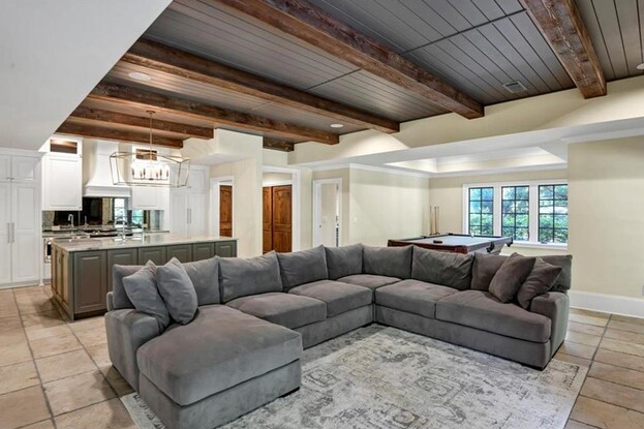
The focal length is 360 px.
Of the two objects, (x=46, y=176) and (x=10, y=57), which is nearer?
(x=10, y=57)

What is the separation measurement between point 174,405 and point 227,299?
4.68 feet

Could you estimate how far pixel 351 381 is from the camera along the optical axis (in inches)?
108

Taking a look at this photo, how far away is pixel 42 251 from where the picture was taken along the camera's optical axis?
6.19m

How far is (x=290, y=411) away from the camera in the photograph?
2338mm

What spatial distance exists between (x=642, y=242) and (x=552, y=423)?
3485 millimetres

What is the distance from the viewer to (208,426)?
211 centimetres

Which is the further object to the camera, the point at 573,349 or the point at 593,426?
the point at 573,349

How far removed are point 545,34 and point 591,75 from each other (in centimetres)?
120

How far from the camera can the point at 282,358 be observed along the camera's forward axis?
8.12 ft

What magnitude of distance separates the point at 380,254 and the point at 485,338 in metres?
1.85

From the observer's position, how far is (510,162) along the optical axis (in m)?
8.09

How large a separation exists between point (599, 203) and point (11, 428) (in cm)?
630

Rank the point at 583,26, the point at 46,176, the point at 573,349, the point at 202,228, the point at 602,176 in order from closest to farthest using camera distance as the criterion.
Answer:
the point at 583,26 < the point at 573,349 < the point at 602,176 < the point at 46,176 < the point at 202,228

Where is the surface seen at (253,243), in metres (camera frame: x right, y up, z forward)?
(-1.25, -0.53, 6.53)

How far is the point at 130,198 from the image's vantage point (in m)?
7.49

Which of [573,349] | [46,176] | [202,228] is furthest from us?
[202,228]

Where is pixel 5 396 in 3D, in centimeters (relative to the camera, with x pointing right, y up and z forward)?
(-229, -132, 258)

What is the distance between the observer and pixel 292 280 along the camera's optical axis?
406 centimetres

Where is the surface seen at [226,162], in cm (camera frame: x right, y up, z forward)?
(-195, 106, 732)

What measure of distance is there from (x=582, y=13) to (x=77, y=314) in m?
5.79

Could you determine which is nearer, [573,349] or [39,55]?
[39,55]

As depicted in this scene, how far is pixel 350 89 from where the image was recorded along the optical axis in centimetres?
426
